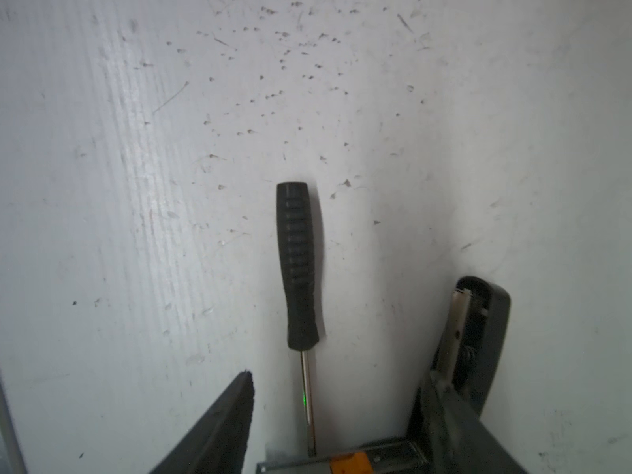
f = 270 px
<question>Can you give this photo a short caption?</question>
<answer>Tools on a scuffed white surface</answer>
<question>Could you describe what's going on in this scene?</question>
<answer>A screwdriver with a black ribbed handle lies on a white surface covered in small dark marks. To its right is a black stapler, and a metallic object with an orange part sits at the bottom edge. Two dark gripper fingers reach in from the bottom of the view.</answer>
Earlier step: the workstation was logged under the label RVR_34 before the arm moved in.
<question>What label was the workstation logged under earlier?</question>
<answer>RVR_34</answer>
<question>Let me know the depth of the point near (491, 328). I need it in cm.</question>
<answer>Maybe 12.5 cm.</answer>
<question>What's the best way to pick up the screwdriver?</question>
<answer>Grip it by its ribbed handle</answer>
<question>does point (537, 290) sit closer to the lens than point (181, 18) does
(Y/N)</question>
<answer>N.</answer>
